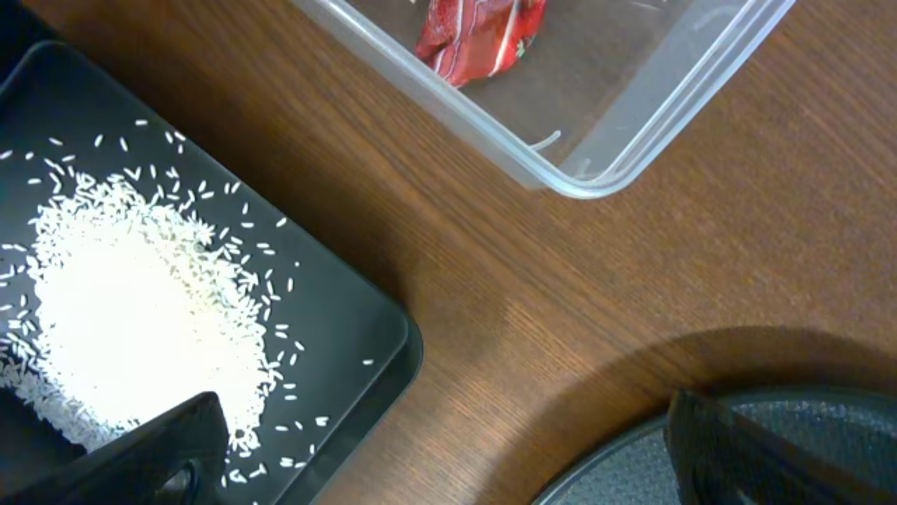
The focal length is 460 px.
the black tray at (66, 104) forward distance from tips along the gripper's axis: 6.9in
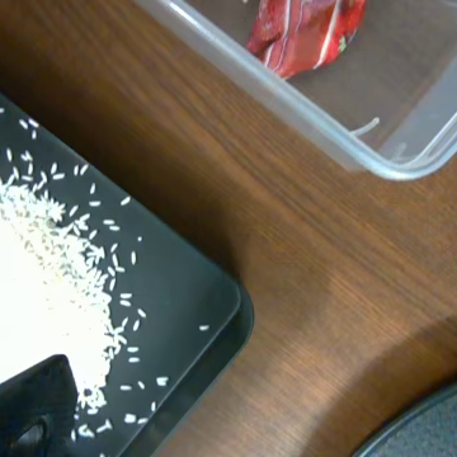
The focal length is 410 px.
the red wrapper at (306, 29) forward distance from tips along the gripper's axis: 6.7in
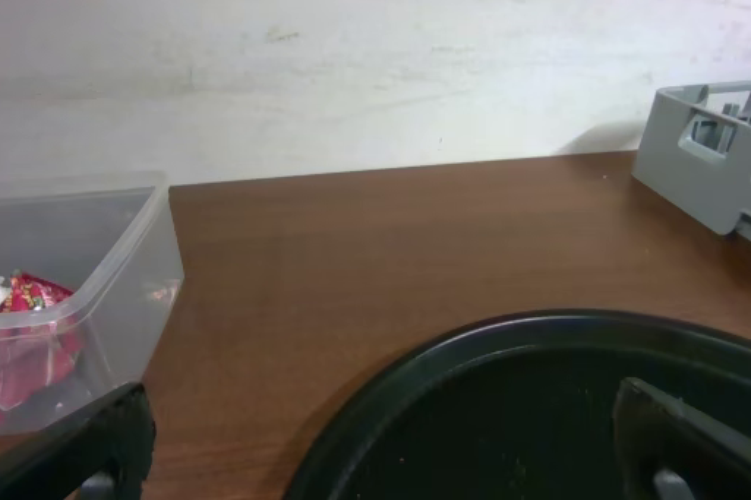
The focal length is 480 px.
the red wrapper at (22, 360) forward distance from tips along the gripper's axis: 4.8in
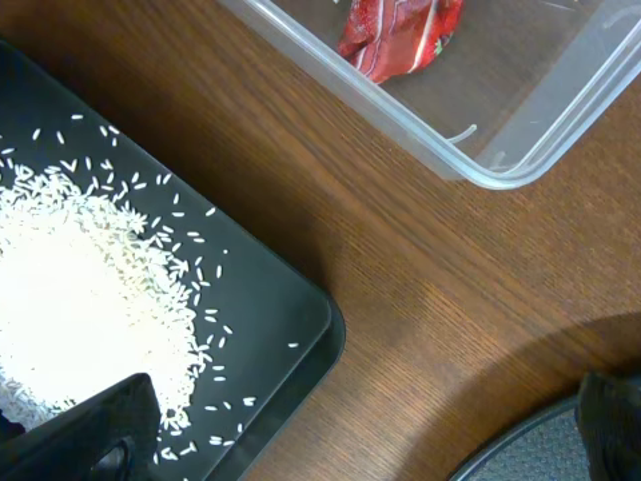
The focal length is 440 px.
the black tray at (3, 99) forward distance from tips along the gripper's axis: 6.9in
